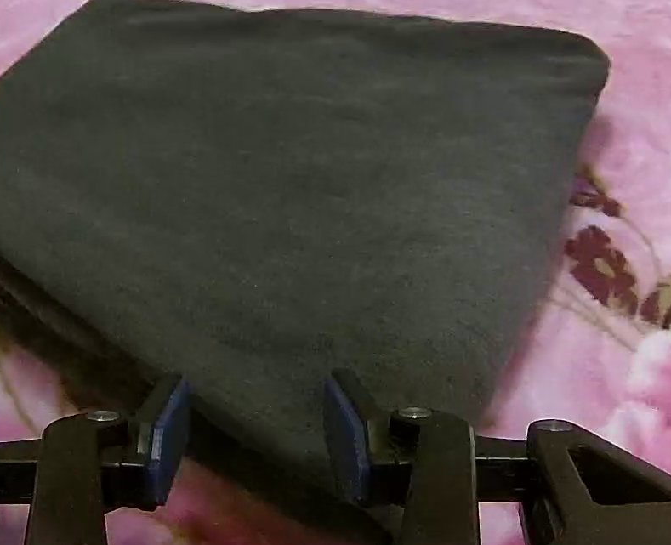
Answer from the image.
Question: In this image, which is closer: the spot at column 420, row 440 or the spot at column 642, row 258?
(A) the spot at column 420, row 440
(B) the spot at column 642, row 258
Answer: (A)

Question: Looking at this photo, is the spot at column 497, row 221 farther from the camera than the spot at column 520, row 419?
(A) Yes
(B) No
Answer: (A)

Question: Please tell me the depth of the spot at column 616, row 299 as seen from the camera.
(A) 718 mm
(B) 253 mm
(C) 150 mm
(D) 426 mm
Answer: (B)

